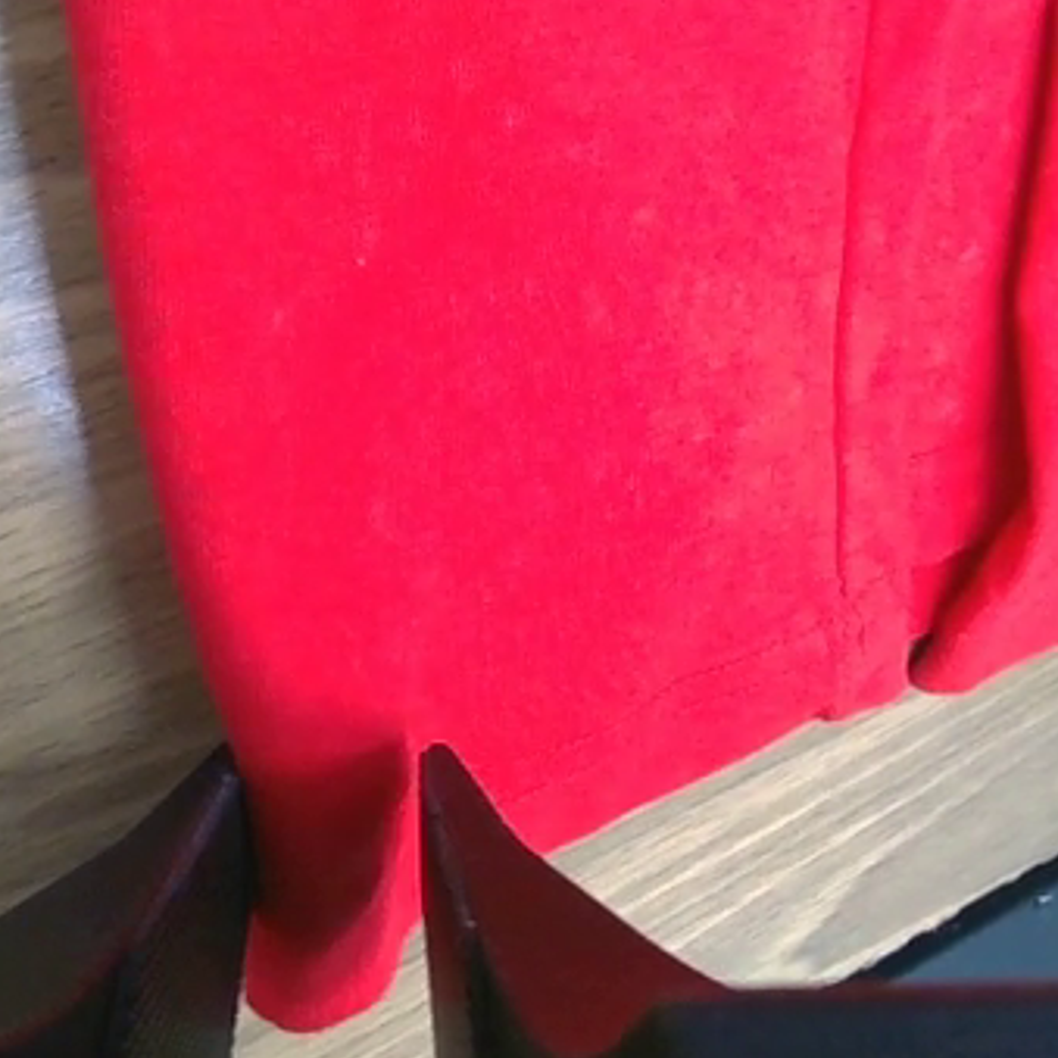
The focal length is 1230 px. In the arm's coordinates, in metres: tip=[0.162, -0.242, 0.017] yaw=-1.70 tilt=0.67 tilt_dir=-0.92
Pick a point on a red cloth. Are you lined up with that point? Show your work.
Red cloth: at (706, 304)
Where the gripper would land if lowered vertically: (327, 771)
Gap right in the image ≈ 0.058 m
Gap up in the image ≈ 0.051 m
Image right, in the arm's axes = (cos(yaw), sin(yaw)) = (cos(-1.70), sin(-1.70)) = (-0.129, -0.992)
Image up, in the arm's axes = (-sin(yaw), cos(yaw)) = (0.992, -0.129)
Move = gap right × image right + gap up × image up = 0.058 × (-0.129, -0.992) + 0.051 × (0.992, -0.129) = (0.043, -0.064) m
New position = tip + move = (0.162, -0.242) + (0.043, -0.064) = (0.205, -0.306) m
Length of the move = √(0.043² + (-0.064)²) = 0.077 m
Lined up (within 0.02 m)? 0.077 ≥ 0.02, so no
